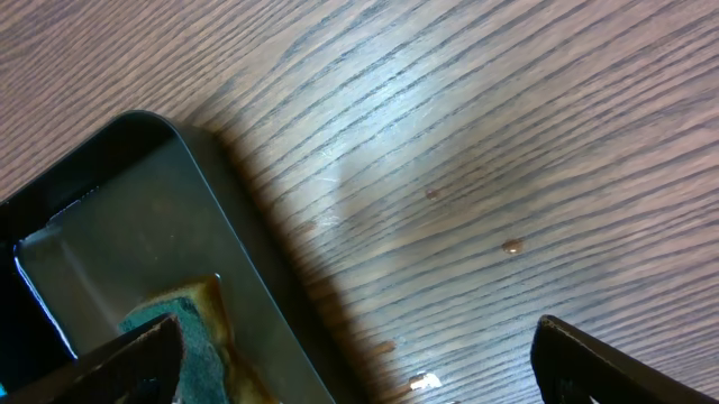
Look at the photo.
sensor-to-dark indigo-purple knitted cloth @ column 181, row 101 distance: not in frame
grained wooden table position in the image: column 471, row 146
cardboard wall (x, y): not in frame
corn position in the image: not in frame
